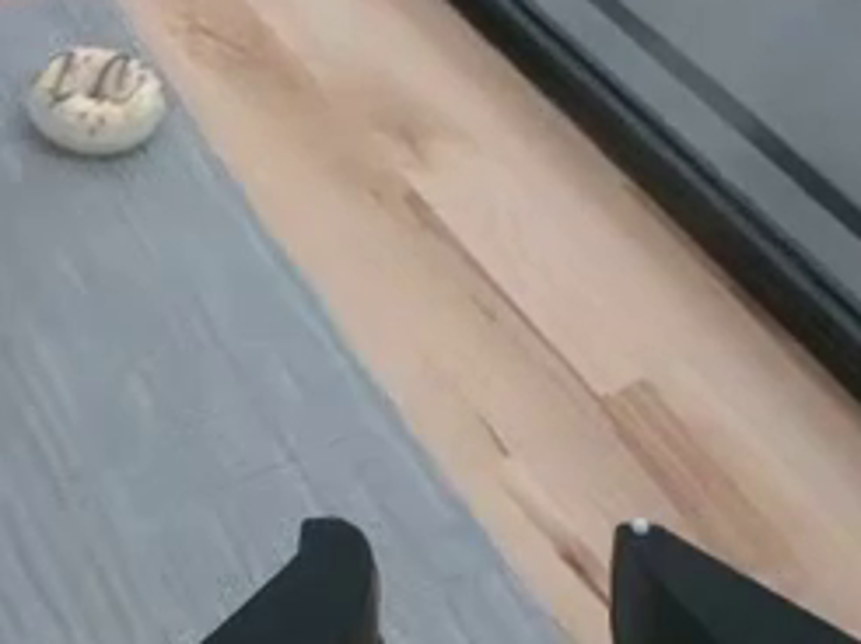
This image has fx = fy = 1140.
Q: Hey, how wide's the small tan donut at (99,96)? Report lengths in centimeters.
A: A grasp on the small tan donut at (99,96) requires a jaw opening of about 4.6cm.
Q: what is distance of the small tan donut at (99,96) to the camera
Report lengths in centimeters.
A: The distance from the camera to the small tan donut at (99,96) comes out to 41.0cm.
